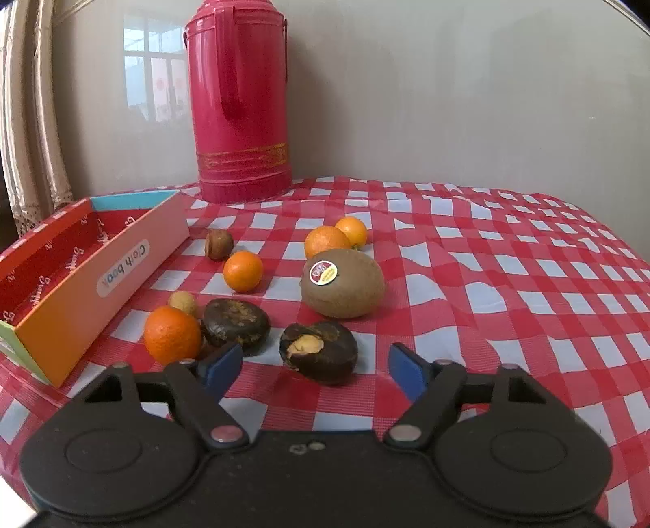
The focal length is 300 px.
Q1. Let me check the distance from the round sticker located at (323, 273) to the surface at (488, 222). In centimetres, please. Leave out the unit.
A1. 27.2

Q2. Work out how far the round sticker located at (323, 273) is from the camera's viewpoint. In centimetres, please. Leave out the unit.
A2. 18.9

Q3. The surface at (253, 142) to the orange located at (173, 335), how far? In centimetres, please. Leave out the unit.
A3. 30.3

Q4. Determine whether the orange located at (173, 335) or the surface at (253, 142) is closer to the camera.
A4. orange located at (173, 335)

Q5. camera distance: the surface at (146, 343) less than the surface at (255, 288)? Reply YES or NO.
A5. YES.

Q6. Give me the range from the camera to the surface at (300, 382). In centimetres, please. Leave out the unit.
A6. 16.3

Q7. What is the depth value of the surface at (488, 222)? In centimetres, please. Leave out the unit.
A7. 34.0

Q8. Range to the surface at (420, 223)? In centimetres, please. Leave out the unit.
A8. 32.9

